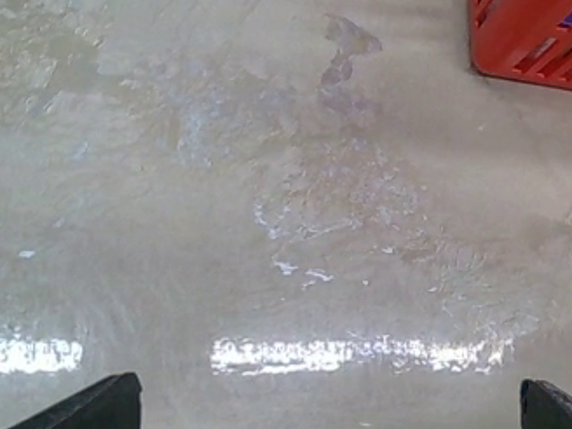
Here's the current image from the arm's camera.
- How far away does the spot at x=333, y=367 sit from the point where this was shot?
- 322 mm
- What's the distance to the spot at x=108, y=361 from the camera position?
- 304 mm
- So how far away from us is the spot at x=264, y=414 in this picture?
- 309 mm
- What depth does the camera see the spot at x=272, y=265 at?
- 331 mm
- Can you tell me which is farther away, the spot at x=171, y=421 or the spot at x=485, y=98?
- the spot at x=485, y=98
